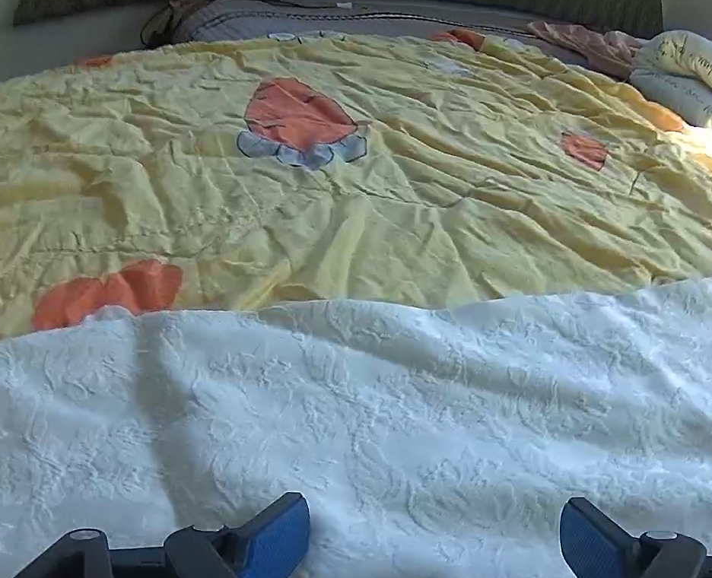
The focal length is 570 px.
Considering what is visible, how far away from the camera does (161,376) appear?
0.650ft

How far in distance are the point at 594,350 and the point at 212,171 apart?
0.863 feet

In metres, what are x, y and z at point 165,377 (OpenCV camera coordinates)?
(-0.070, 0.030, 0.197)

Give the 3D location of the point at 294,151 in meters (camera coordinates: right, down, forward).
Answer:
(-0.045, -0.098, 0.398)

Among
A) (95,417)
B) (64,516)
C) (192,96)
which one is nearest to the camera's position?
(64,516)

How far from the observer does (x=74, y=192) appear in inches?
13.22

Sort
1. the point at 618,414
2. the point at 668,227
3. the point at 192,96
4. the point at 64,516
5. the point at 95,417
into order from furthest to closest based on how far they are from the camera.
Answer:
the point at 192,96
the point at 668,227
the point at 618,414
the point at 95,417
the point at 64,516

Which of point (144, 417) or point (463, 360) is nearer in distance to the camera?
point (144, 417)

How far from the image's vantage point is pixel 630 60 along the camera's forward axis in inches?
39.62

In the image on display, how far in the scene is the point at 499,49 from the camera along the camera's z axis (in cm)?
77.1

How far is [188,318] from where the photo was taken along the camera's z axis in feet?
0.719

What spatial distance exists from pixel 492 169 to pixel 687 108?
61.4 cm

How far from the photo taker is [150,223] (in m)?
0.310

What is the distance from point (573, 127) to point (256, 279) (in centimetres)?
40.5

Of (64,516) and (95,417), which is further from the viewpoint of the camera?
(95,417)

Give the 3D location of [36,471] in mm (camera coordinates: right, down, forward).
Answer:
(-107, 54, 158)

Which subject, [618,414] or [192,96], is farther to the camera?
[192,96]

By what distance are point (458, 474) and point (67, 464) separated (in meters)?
0.132

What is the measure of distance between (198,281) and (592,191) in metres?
0.301

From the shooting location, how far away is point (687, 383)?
0.746 ft

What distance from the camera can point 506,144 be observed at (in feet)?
1.519

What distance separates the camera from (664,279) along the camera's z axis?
12.28 inches

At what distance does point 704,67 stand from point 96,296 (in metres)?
0.985
